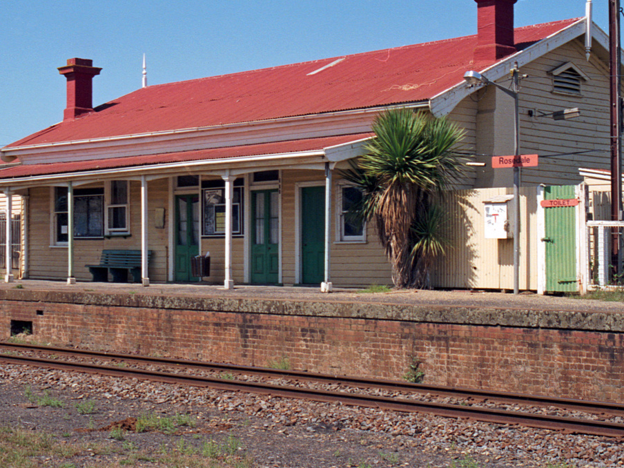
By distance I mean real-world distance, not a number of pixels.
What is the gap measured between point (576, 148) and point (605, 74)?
2195 millimetres

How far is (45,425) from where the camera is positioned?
8327 mm

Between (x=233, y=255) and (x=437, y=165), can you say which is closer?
(x=437, y=165)

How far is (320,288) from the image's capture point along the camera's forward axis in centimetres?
1610

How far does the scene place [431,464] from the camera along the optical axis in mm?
6952

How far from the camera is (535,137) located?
18.1 meters

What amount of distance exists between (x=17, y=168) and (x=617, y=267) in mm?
15974

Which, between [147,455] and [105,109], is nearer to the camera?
[147,455]

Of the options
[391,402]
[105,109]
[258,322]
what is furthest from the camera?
[105,109]

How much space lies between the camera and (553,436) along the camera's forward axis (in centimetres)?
773

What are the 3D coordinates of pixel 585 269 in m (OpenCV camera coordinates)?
(4.25, 0.55, 13.76)

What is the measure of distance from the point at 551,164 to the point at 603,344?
979 centimetres

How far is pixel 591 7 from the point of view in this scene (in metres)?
18.6

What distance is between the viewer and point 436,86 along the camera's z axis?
16865 mm

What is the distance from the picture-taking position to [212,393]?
32.9 feet

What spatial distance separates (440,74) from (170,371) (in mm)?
9129

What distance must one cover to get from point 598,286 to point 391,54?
1023 cm

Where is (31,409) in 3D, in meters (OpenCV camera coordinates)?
(-2.92, 1.83, 9.25)

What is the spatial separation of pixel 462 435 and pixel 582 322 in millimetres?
2394

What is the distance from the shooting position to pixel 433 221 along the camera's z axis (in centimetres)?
1531

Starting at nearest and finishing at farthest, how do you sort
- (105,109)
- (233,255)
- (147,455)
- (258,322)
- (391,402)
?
(147,455) → (391,402) → (258,322) → (233,255) → (105,109)

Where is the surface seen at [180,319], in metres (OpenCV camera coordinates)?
(-2.00, 1.30, 13.53)

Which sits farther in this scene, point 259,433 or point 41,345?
point 41,345
